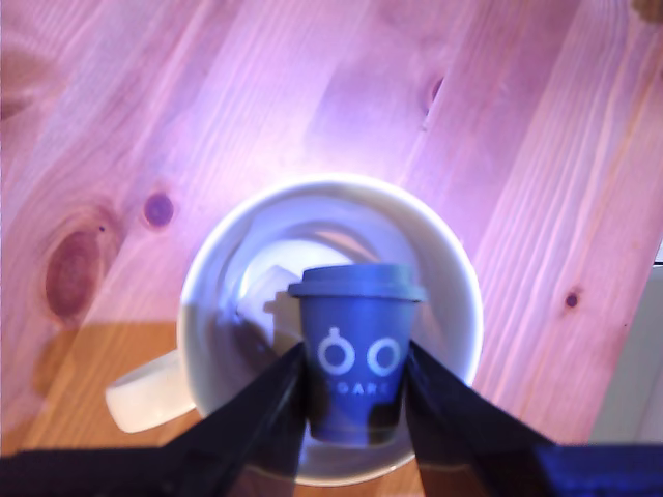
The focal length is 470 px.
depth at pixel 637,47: 23.6 cm.
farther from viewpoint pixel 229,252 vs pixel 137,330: Pixel 137,330.
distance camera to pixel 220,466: 7.0 cm.
